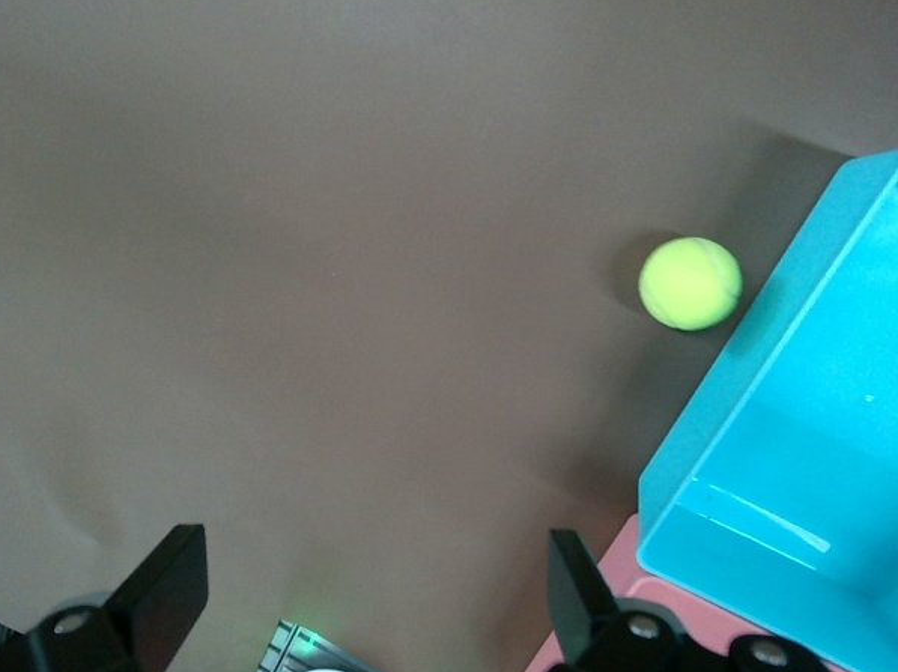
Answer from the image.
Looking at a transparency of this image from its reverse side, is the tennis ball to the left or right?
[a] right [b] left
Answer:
[b]
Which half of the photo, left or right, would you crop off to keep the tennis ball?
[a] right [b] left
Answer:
[b]
